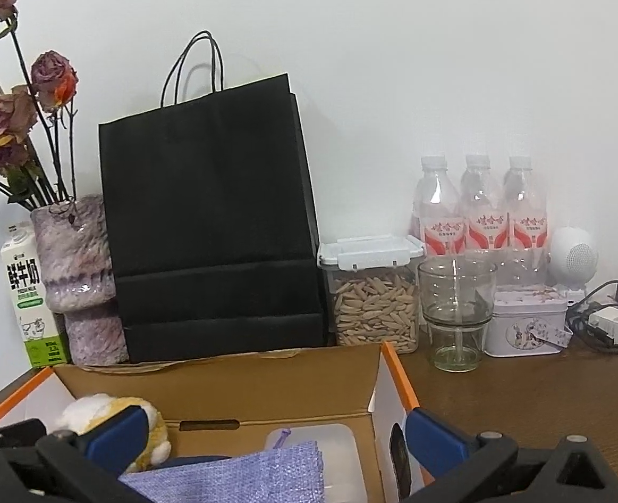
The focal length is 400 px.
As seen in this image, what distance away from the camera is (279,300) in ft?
1.45

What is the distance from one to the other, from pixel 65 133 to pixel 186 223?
11.26 inches

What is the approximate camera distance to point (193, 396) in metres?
0.33

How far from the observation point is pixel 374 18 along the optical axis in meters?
0.48

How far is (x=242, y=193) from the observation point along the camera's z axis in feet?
1.41

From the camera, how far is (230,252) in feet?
1.45

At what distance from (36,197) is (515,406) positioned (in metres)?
0.61

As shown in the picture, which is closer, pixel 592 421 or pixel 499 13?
pixel 592 421

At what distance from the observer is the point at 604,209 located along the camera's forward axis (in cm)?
48.9

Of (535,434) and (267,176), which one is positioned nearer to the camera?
(535,434)

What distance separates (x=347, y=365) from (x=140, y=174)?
32.4 cm

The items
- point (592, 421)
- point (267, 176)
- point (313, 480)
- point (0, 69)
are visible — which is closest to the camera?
point (313, 480)

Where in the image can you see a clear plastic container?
(342,455)

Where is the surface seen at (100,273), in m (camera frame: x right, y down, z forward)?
(-0.275, 0.022, 0.472)

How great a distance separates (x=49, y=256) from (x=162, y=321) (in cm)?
18.6

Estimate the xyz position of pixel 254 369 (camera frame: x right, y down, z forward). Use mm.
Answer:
(-46, 100, 323)

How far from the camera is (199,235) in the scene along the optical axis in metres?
0.44

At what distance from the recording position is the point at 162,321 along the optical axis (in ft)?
1.50
